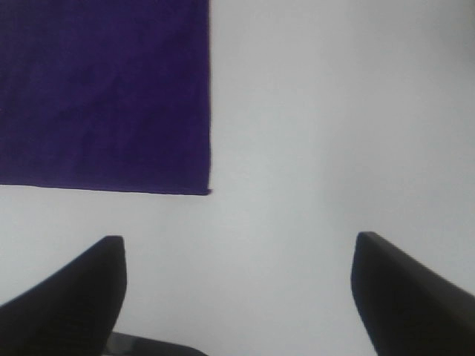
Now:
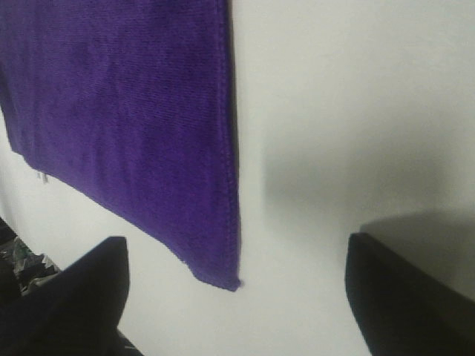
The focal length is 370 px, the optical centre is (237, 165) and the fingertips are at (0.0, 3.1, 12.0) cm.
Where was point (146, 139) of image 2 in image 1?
[141, 119]
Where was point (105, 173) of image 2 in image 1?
[88, 158]
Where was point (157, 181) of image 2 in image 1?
[147, 146]
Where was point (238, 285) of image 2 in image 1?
[209, 192]
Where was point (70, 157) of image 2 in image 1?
[39, 158]
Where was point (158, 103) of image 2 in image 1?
[156, 95]
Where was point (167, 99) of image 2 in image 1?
[164, 91]
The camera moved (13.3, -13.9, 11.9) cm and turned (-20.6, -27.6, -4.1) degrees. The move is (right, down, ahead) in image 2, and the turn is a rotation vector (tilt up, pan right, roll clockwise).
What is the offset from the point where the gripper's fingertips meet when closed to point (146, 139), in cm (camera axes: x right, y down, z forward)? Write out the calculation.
Match in image 1: (141, 119)
Lens distortion: small
With the camera's turn undone = (141, 119) rotated by (20.6, 27.6, 4.1) degrees = (334, -32)
Shift in x = 334 - 146 = 188 px
Pixels from centre = 334 - 237 = 97 px
Depth = (focal length × move right - pixels from centre × move ahead) / shift = (370 × 13.3 - 97 × 11.9) / 188 = (4921 - 1154.3) / 188 = 3766.7 / 188 = 20.0 cm
Right of the camera = (x - centre x) × depth / focal length = (146 - 237) × 20.0 / 370 = -4.9 cm
Down from the camera = (y - centre y) × depth / focal length = (139 - 165) × 20.0 / 370 = -1.4 cm
Offset = (right, down, depth) - fingertips = (-4.9, -1.4, 20.0) - (0.0, 3.1, 12.0) = (-4.9, -4.5, 8.0) cm
Between the fingers? no
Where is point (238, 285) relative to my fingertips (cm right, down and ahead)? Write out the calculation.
Match in image 1: (209, 192)
Lens distortion: small
With the camera's turn undone = (209, 192) rotated by (20.6, 27.6, 4.1) degrees = (404, 54)
Shift in y = 54 - 285 = -231 px
Pixels from centre = 54 - 165 = -111 px
Depth = (focal length × move down - pixels from centre × move ahead) / shift = (370 × (-13.9) - (-111) × 11.9) / (-231) = (-5143 - (-1320.9)) / (-231) = -3822.1 / (-231) = 16.5 cm
Right of the camera = (x - centre x) × depth / focal length = (238 - 237) × 16.5 / 370 = 0.0 cm
Down from the camera = (y - centre y) × depth / focal length = (285 - 165) × 16.5 / 370 = 5.4 cm
Offset = (right, down, depth) - fingertips = (0.0, 5.4, 16.5) - (0.0, 3.1, 12.0) = (0.0, 2.3, 4.5) cm
Between the fingers? no
